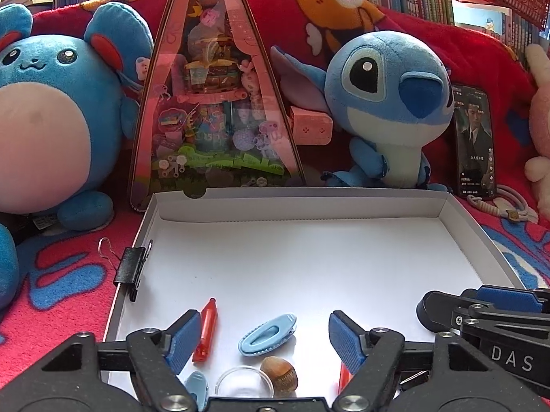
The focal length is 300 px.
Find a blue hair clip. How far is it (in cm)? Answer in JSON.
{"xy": [267, 340], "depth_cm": 17.2}
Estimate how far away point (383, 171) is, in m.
0.275
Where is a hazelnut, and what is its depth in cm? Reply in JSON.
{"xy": [280, 373], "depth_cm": 15.3}
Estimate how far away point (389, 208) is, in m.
0.285
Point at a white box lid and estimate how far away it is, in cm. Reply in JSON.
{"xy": [472, 247], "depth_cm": 24.6}
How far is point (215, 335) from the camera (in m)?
0.185
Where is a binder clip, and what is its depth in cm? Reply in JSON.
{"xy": [132, 266], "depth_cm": 18.3}
